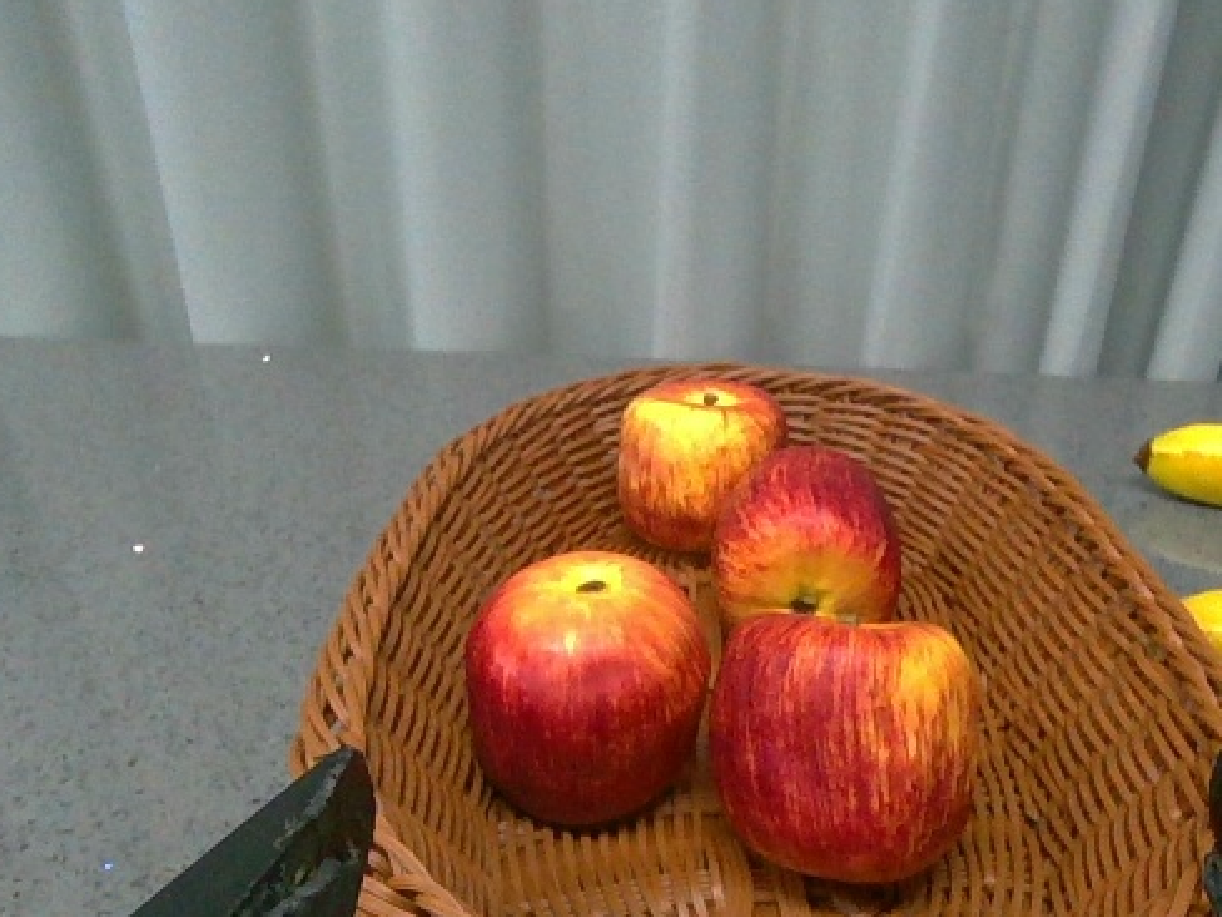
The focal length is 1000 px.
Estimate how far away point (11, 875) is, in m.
0.274
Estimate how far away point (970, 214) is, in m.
0.635
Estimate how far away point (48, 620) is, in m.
0.385
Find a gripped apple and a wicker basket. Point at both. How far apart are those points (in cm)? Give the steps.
Gripped apple: at (589, 645), depth ≈ 25.6 cm
Wicker basket: at (1040, 908), depth ≈ 25.9 cm
Offset in the image plane ≈ 13.5 cm
Depth offset = 25.9 - 25.6 = 0.3 cm
Straight-line distance = √(offset in the image plane² + depth offset²) = √(13.5² + 0.3²) = 13.5 cm
